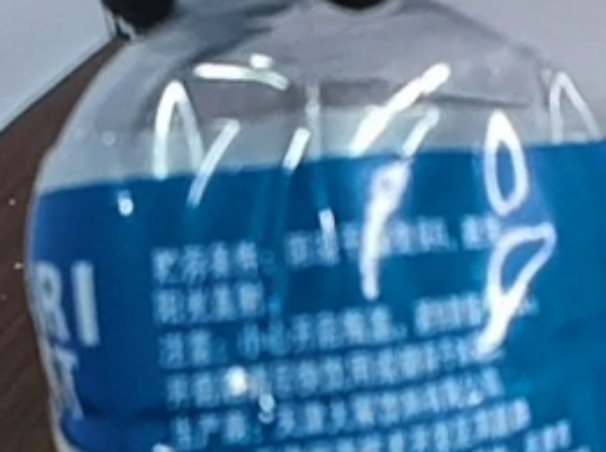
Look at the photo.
What's the depth of point (15, 409) in this frame?
=> Depth: 0.447 meters.
What's the depth of point (166, 10) in this frame?
=> Depth: 0.082 meters.
What's the depth of point (22, 327) in this frame?
=> Depth: 0.501 meters.
What's the depth of point (363, 346) in this frame?
=> Depth: 0.054 meters.
What's the depth of point (128, 263) in this frame?
=> Depth: 0.055 meters.
What's the depth of point (10, 200) in this frame?
=> Depth: 0.619 meters.
I want to know how far point (224, 416) is from the camera.
=> That's 0.054 meters.
